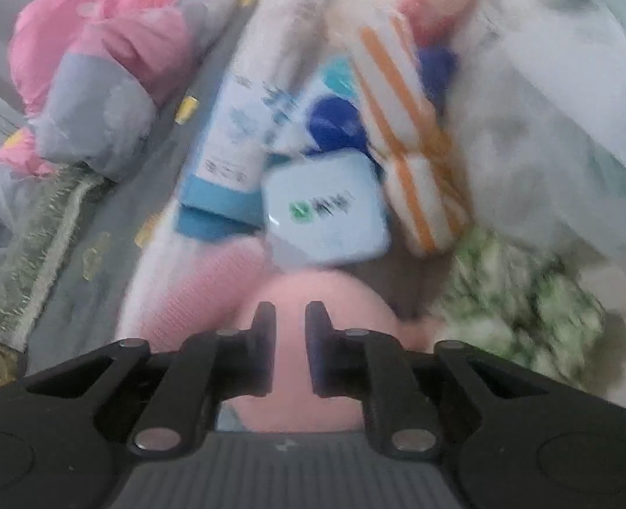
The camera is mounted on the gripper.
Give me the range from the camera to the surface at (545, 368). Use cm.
15.9 centimetres.

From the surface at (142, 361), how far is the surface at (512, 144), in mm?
176 millimetres.

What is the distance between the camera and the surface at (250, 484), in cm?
5.2 centimetres.

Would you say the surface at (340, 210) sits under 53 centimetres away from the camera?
Yes.

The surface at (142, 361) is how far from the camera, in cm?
8.1 centimetres.

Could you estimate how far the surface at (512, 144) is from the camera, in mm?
181 millimetres.

